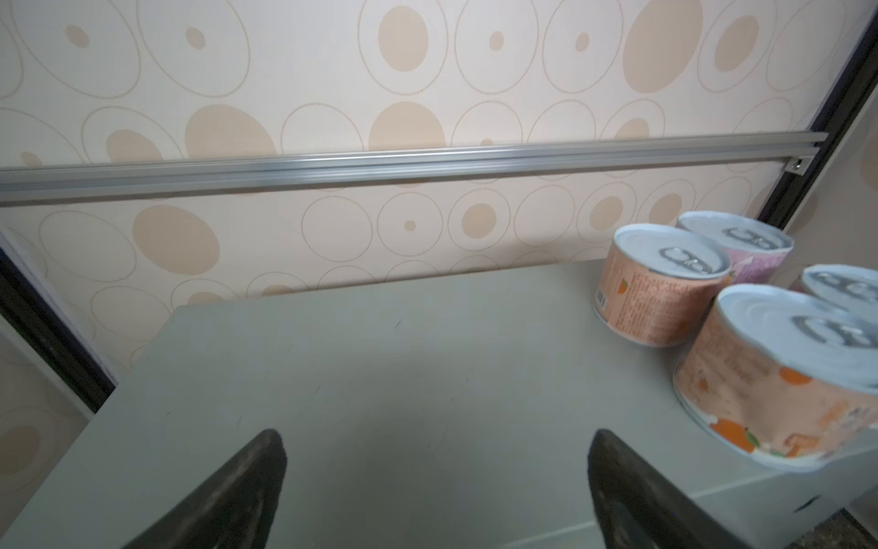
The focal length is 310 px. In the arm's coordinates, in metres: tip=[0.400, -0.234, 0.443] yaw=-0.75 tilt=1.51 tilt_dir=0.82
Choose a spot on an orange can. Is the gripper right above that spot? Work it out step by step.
Orange can: pixel (666, 267)
Spot straight below the gripper: below the picture
Error right in the picture ≈ 0.161 m
Error up in the picture ≈ 0.124 m
Picture right, in the arm's axes = (cos(yaw), sin(yaw)) = (cos(-0.75), sin(-0.75)) = (0.732, -0.682)
Picture up, in the arm's axes = (-sin(yaw), cos(yaw)) = (0.682, 0.732)
Move = error right × picture right + error up × picture up = 0.161 × (0.732, -0.682) + 0.124 × (0.682, 0.732) = (0.202, -0.019) m
Goal = tip + move = (0.400, -0.234) + (0.202, -0.019) = (0.602, -0.253) m
Length of the move = √(0.202² + (-0.019)²) = 0.203 m
Lined up (within 0.02 m)? 0.203 ≥ 0.02, so no
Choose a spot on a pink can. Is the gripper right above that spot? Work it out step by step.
Pink can: pixel (757, 246)
Spot straight below the gripper: below the picture
Error right in the picture ≈ 0.244 m
Error up in the picture ≈ 0.147 m
Picture right, in the arm's axes = (cos(yaw), sin(yaw)) = (cos(-0.75), sin(-0.75)) = (0.732, -0.682)
Picture up, in the arm's axes = (-sin(yaw), cos(yaw)) = (0.682, 0.732)
Move = error right × picture right + error up × picture up = 0.244 × (0.732, -0.682) + 0.147 × (0.682, 0.732) = (0.279, -0.059) m
Goal = tip + move = (0.400, -0.234) + (0.279, -0.059) = (0.679, -0.293) m
Length of the move = √(0.279² + (-0.059)²) = 0.285 m
Lined up (within 0.02 m)? 0.285 ≥ 0.02, so no
